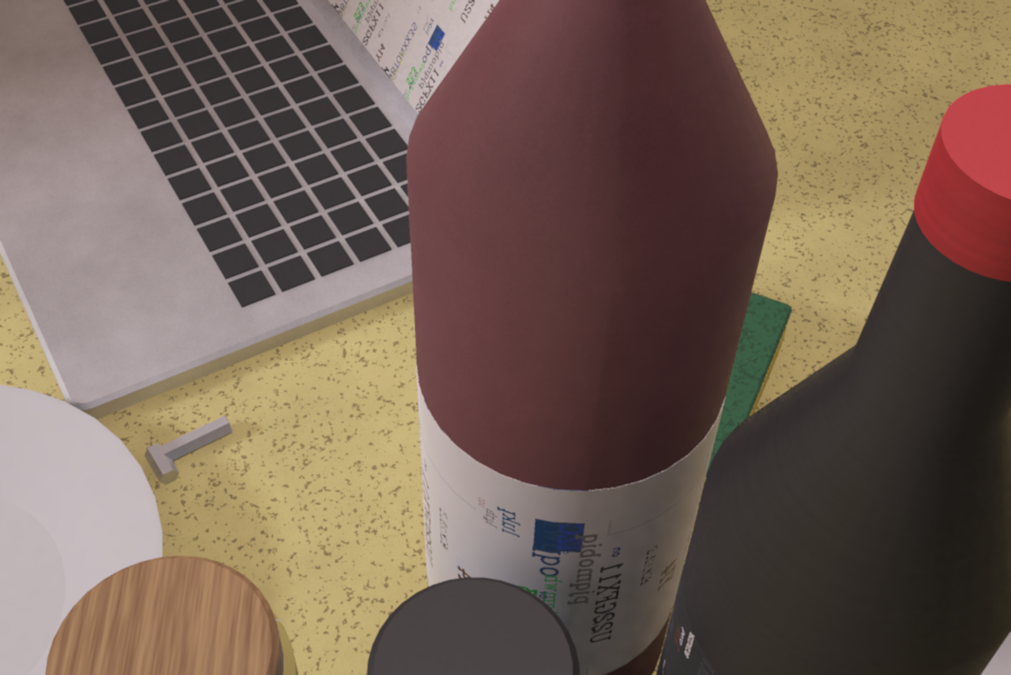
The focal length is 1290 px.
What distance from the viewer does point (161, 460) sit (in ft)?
1.70

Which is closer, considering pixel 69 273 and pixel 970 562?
pixel 970 562

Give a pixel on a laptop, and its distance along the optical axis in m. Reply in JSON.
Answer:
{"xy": [208, 175], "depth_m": 0.619}

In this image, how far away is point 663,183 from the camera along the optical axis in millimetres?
272

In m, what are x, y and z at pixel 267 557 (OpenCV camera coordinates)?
(-0.092, 0.085, 0.500)

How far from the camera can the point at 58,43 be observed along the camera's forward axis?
680 millimetres

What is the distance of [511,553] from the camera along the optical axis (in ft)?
1.21

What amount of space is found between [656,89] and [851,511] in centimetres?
9.4

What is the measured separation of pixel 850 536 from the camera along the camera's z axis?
262 mm

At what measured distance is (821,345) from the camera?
57.5 cm

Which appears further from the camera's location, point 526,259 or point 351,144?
point 351,144

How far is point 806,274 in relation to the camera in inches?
23.70

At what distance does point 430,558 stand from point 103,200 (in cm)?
28.2

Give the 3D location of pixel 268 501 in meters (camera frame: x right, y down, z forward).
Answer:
(-0.095, 0.065, 0.516)

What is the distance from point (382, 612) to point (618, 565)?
143mm

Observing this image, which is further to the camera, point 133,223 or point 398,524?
point 133,223

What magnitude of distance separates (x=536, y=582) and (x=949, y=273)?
0.19 m

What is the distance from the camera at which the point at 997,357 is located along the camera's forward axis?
0.23m
